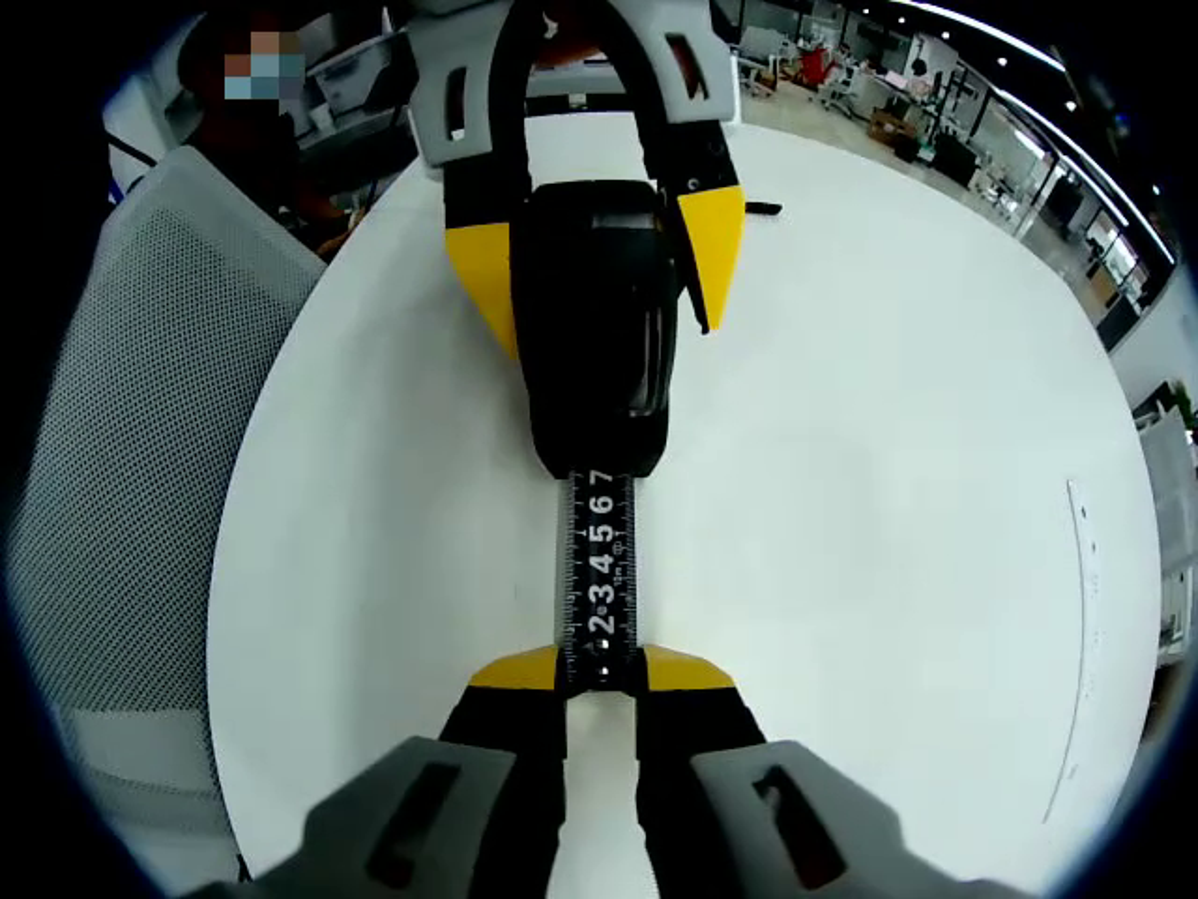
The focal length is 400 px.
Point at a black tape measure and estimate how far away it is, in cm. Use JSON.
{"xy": [601, 504], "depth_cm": 13.0}
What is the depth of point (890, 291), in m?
0.195
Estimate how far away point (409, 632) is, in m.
0.125
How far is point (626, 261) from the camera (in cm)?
8.9
